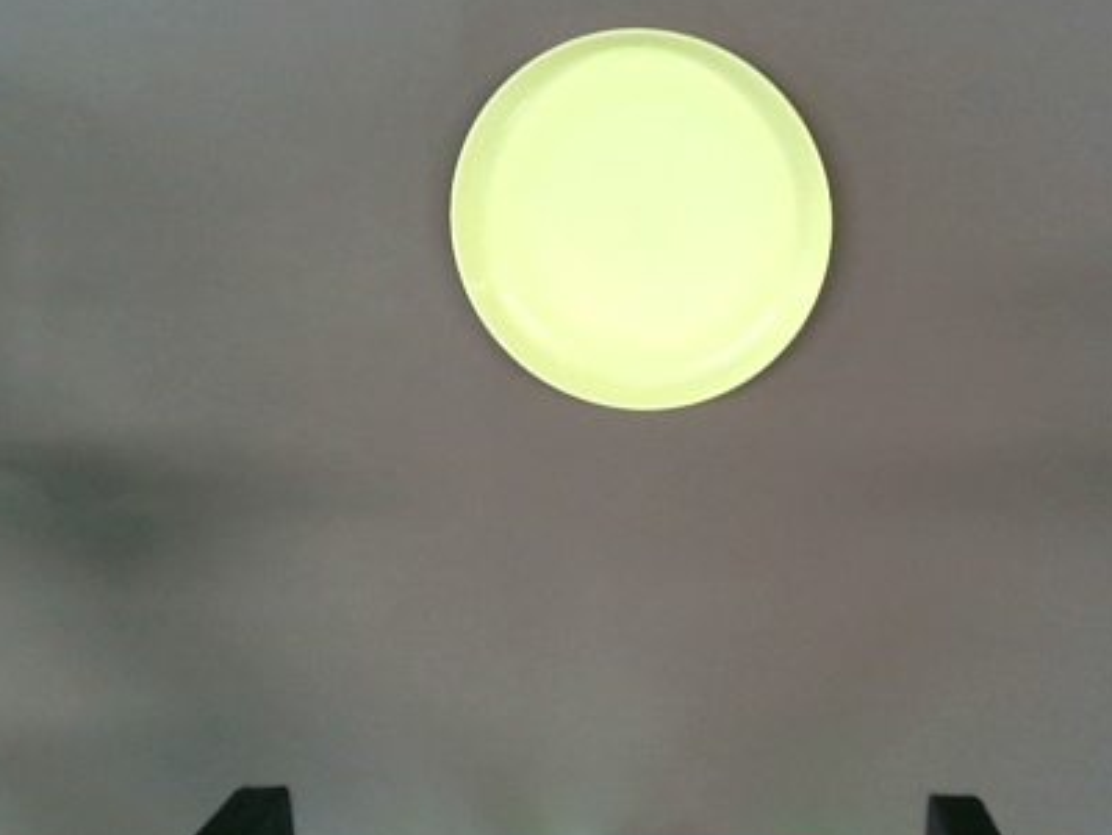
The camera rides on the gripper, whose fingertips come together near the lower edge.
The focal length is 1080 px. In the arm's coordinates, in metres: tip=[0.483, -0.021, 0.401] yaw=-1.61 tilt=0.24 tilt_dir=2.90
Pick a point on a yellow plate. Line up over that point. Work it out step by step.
Yellow plate: at (639, 190)
Where the gripper would land: (701, 274)
Offset right in the image ≈ -0.031 m
Offset up in the image ≈ 0.042 m
Image right, in the arm's axes = (cos(yaw), sin(yaw)) = (cos(-1.61), sin(-1.61)) = (-0.039, -0.999)
Image up, in the arm's axes = (-sin(yaw), cos(yaw)) = (0.999, -0.039)
Move = offset right · image right + offset up · image up = -0.031 · (-0.039, -0.999) + 0.042 · (0.999, -0.039) = (0.043, 0.029) m
Goal = tip + move = (0.483, -0.021) + (0.043, 0.029) = (0.526, 0.008) m
Length of the move = √(0.043² + 0.029²) = 0.052 m
Already lined up (within 0.02 m)? 0.052 ≥ 0.02, so no
